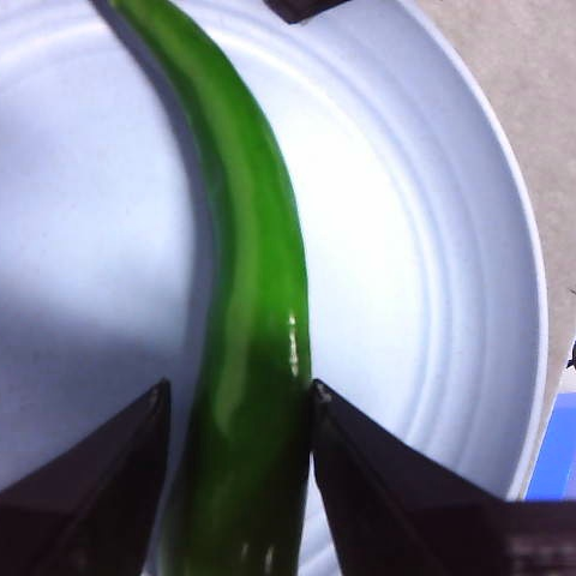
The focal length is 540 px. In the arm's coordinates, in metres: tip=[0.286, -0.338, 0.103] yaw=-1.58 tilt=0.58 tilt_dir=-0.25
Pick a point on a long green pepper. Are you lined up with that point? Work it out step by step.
Long green pepper: pixel (235, 507)
Going straight down, the gripper lands at: (240, 398)
Offset right in the picture ≈ -0.003 m
Offset up in the picture ≈ -0.022 m
Picture right, in the arm's axes = (cos(yaw), sin(yaw)) = (cos(-1.58), sin(-1.58)) = (-0.009, -1.000)
Picture up, in the arm's axes = (-sin(yaw), cos(yaw)) = (1.000, -0.009)
Move = offset right × picture right + offset up × picture up = -0.003 × (-0.009, -1.000) + (-0.022) × (1.000, -0.009) = (-0.022, 0.003) m
Target = tip + move = (0.286, -0.338) + (-0.022, 0.003) = (0.264, -0.335) m
Length of the move = √((-0.022)² + 0.003²) = 0.022 m
Lined up (within 0.02 m)? 0.022 ≥ 0.02, so no
